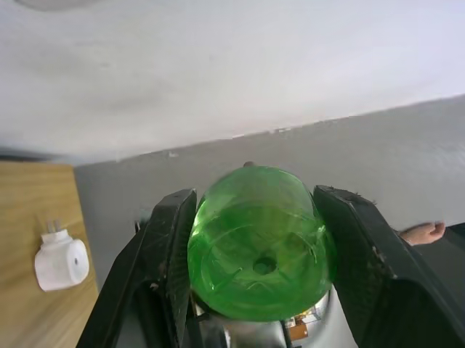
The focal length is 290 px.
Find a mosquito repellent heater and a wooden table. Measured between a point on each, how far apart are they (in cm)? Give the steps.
Mosquito repellent heater: at (61, 261), depth: about 34.9 cm
Wooden table: at (28, 238), depth: about 34.2 cm
Gap across the image: about 4.6 cm
Depth gap = 34.9 - 34.2 = 0.7 cm
Straight-line distance = sqrt(gap across the image^2 + depth gap^2) = sqrt(4.6^2 + 0.7^2) = 4.7 cm
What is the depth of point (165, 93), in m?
0.300
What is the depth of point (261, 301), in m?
0.081
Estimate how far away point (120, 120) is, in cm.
36.5
